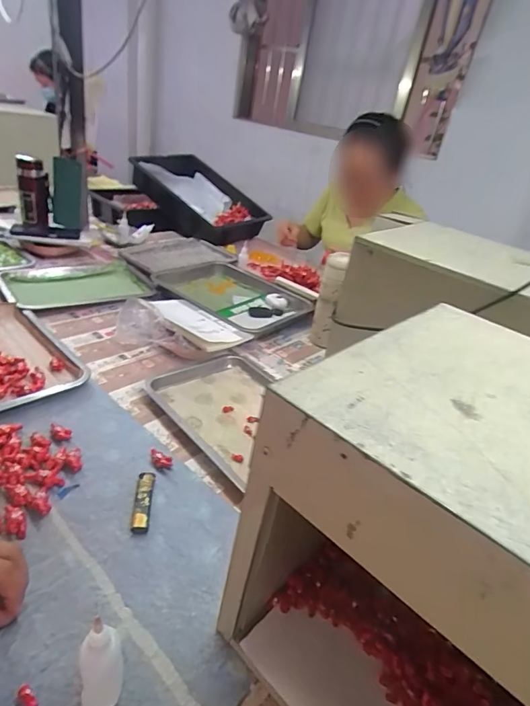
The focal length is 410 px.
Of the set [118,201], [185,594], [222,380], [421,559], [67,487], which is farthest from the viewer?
[118,201]

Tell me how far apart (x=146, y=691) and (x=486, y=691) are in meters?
0.283

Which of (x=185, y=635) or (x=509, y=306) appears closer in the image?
(x=185, y=635)

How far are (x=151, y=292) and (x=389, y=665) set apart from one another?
845mm

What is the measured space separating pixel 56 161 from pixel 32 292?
523 millimetres

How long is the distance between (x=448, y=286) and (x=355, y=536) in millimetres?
494

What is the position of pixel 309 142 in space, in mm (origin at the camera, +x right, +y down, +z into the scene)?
(284, -1339, 2595)

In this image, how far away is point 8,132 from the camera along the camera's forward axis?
174.9 centimetres

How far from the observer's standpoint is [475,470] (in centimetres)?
21.3

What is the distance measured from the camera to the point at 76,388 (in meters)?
0.644

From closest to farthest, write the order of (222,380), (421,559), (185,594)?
(421,559) → (185,594) → (222,380)

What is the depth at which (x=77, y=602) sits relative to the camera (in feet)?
1.268

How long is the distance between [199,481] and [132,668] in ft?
0.699

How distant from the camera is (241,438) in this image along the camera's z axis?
610 mm

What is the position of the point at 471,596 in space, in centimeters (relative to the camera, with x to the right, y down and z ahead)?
(9.8, 11.5, 19.4)

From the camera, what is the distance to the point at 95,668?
0.306 metres

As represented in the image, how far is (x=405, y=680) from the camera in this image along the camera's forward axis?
0.355 meters

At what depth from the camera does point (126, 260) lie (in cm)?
110.4

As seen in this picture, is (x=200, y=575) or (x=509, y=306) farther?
(x=509, y=306)

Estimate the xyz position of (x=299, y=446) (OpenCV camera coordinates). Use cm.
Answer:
(2.1, 5.6, 24.5)

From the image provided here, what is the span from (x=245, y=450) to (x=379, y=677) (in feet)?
0.976

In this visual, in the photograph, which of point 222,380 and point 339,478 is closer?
point 339,478

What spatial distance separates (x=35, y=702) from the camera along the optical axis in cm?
31.7
